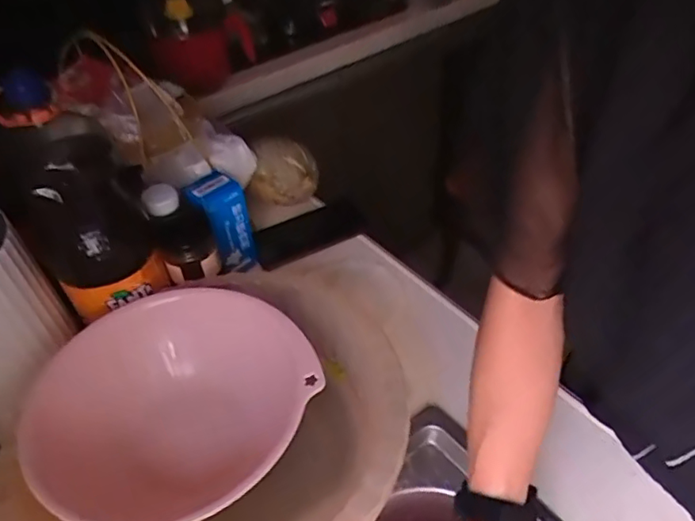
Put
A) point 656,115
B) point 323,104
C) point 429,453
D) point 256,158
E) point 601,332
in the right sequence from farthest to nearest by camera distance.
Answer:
point 323,104
point 256,158
point 429,453
point 601,332
point 656,115

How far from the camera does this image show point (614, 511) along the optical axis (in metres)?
0.51

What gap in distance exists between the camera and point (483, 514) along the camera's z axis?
38.1 centimetres

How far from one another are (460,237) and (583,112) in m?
1.62

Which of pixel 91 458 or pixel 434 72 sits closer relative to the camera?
pixel 91 458

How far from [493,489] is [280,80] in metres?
1.00

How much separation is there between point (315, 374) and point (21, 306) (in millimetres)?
280

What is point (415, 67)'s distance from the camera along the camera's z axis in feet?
4.56

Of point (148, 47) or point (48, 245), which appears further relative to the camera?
point (148, 47)

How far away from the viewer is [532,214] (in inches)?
13.58

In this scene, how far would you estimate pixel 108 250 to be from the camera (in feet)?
1.76

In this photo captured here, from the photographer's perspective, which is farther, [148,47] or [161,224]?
[148,47]

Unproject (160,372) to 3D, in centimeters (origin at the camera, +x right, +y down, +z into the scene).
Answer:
(-18.5, 11.1, 56.1)

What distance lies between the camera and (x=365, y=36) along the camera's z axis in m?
1.26

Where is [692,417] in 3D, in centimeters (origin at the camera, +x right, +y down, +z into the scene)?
(18.1, 8.2, 28.6)

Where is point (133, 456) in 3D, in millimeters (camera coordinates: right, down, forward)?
(-196, 180, 518)

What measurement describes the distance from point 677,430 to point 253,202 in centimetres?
60.8

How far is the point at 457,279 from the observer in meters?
1.90

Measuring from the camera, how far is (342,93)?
1283 millimetres

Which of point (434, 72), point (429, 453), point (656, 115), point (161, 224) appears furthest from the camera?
point (434, 72)

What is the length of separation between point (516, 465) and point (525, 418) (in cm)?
3.3

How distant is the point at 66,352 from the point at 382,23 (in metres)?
1.05

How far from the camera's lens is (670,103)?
0.770ft
